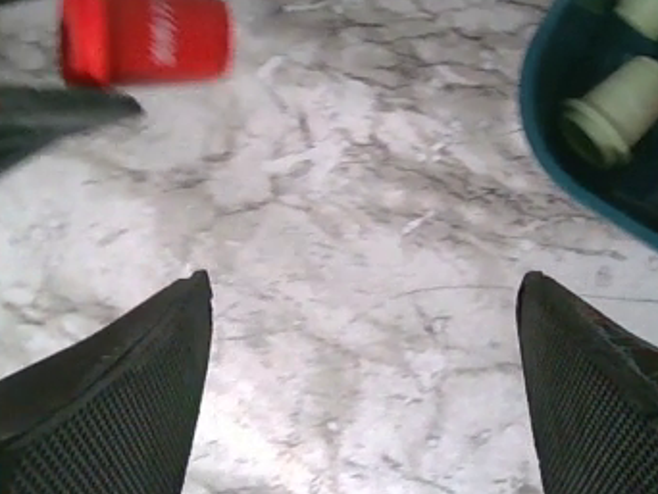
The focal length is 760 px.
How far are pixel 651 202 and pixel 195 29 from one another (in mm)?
208

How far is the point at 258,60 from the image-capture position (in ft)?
1.30

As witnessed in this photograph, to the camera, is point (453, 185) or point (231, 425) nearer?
point (453, 185)

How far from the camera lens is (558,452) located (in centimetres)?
11.7

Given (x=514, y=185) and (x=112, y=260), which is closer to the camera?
(x=514, y=185)

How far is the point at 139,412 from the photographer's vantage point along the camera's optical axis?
10.7 centimetres

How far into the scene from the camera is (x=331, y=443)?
36.6 centimetres

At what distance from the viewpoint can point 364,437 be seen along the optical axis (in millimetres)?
360

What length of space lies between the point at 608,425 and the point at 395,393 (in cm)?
26.7

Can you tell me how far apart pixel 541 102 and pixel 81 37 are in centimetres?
17.6

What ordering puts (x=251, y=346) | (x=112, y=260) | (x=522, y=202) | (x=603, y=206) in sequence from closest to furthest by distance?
(x=603, y=206) → (x=522, y=202) → (x=251, y=346) → (x=112, y=260)

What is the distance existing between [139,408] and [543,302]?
2.65 inches

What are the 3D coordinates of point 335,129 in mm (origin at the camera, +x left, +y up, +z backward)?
(-4, 59, -377)

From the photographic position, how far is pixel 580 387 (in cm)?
10.5

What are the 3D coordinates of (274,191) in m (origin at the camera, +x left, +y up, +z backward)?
(0.027, 0.029, -0.387)

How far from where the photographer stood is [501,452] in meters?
0.34

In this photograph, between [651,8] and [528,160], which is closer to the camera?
[651,8]

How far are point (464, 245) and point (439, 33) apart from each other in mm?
104

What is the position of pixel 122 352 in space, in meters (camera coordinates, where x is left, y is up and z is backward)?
(0.027, -0.014, -0.103)

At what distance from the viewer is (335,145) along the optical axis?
377 mm

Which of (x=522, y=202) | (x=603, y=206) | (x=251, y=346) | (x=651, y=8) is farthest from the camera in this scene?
(x=251, y=346)

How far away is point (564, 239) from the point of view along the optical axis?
1.090 feet

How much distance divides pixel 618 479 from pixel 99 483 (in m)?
0.06
